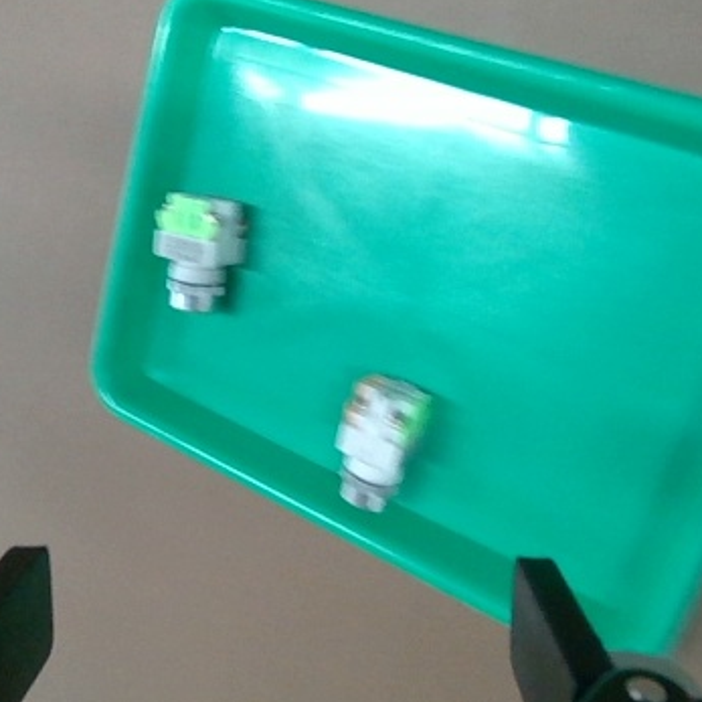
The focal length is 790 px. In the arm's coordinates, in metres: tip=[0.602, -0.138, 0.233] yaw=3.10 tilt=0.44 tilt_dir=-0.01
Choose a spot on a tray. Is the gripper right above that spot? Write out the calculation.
Tray: pixel (605, 264)
Going straight down, the gripper lands at: (524, 384)
Offset right in the image ≈ 0.037 m
Offset up in the image ≈ 0.059 m
Image right, in the arm's axes = (cos(yaw), sin(yaw)) = (cos(3.10), sin(3.10)) = (-0.999, 0.042)
Image up, in the arm's axes = (-sin(yaw), cos(yaw)) = (-0.042, -0.999)
Move = offset right × image right + offset up × image up = 0.037 × (-0.999, 0.042) + 0.059 × (-0.042, -0.999) = (-0.039, -0.057) m
Target = tip + move = (0.602, -0.138) + (-0.039, -0.057) = (0.563, -0.195) m
Length of the move = √((-0.039)² + (-0.057)²) = 0.069 m
Lined up (within 0.02 m)? 0.069 ≥ 0.02, so no
